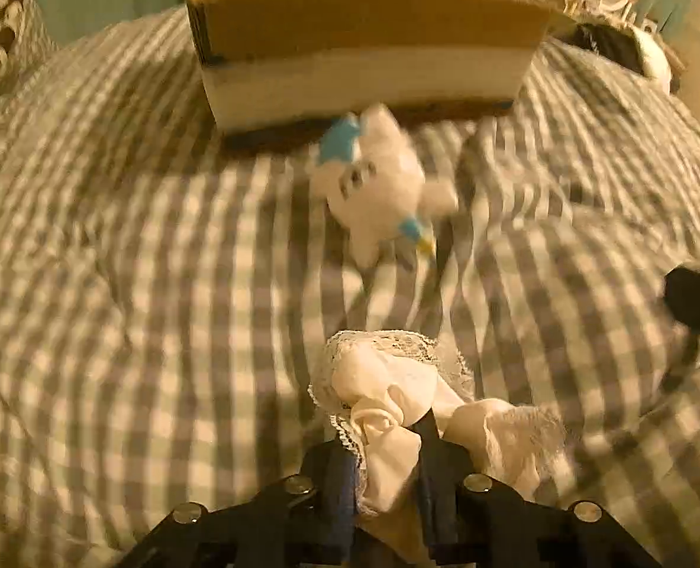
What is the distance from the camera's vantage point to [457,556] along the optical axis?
0.184 feet

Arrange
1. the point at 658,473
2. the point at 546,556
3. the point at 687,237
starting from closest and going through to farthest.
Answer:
1. the point at 546,556
2. the point at 658,473
3. the point at 687,237

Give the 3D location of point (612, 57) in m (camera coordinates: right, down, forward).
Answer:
(0.871, -0.837, 0.836)

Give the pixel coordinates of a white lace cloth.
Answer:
[397, 385]

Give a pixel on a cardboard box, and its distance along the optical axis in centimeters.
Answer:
[363, 26], 15.8 centimeters

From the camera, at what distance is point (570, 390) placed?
0.116m

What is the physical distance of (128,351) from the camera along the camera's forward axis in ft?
0.469

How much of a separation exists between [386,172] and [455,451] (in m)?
0.110

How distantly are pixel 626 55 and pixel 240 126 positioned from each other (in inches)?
53.94

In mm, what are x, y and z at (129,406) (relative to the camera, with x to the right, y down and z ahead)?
(-92, 47, 124)

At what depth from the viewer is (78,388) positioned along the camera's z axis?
12.3cm

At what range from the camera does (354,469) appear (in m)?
0.083

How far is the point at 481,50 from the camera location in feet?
0.616

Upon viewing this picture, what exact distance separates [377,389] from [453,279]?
0.070 m

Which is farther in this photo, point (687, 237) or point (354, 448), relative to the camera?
point (687, 237)

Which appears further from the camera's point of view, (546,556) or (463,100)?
(463,100)

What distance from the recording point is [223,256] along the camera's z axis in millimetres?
172

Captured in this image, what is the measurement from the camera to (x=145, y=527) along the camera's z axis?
98 mm

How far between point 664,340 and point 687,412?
37 mm
